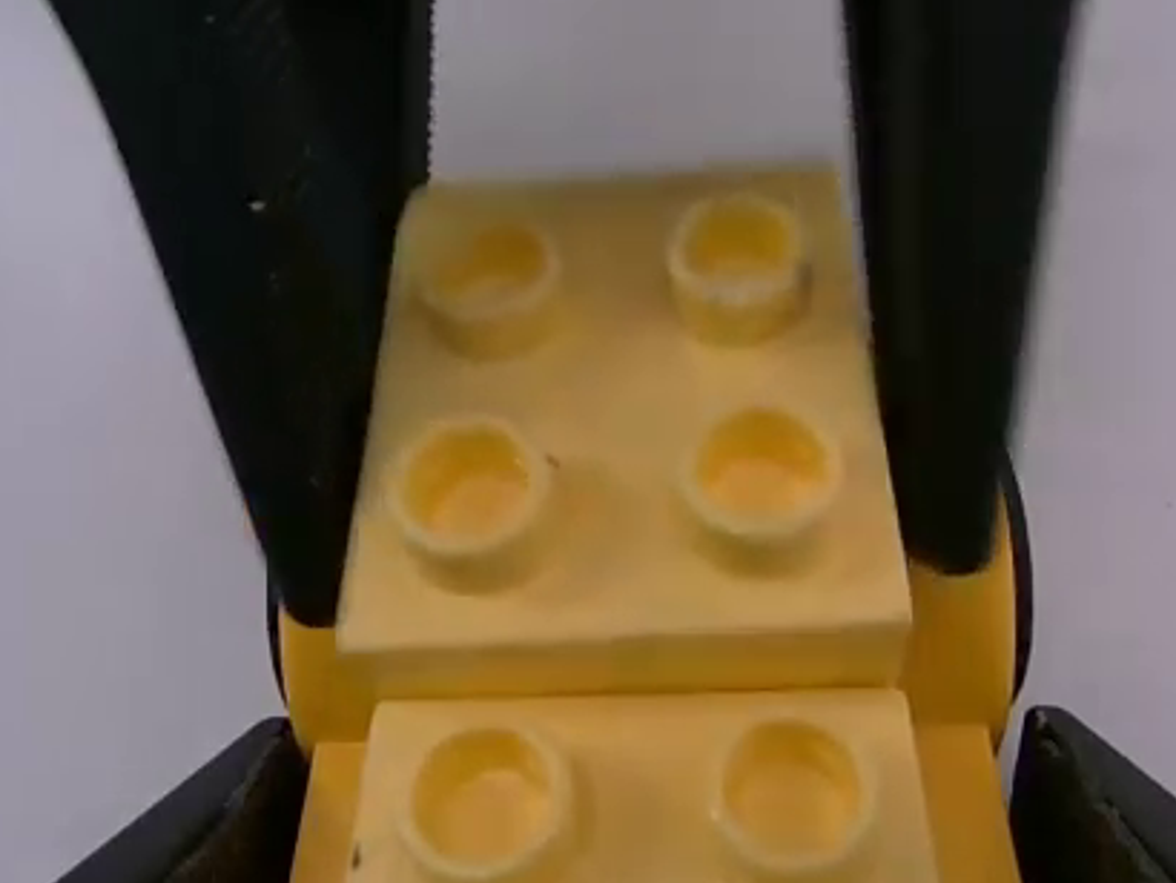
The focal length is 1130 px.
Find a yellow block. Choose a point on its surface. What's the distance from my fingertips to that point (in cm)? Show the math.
Where the fingertips would meet: at (668, 781), depth ≈ 9.5 cm
Yellow block: at (646, 870), depth ≈ 6.1 cm
Forward = object depth − fingertip depth = 6.1 − 9.5 = -3.4 cm
Right of the fingertips ≈ -0.1 cm
Down from the fingertips ≈ -0.8 cm
Straight-line distance = √(forward² + right² + down²) = √((-3.4)² + (-0.1)² + (-0.8)²) = 3.5 cm
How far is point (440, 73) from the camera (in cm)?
18.5
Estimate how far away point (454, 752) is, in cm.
6.5
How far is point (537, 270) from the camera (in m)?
0.076
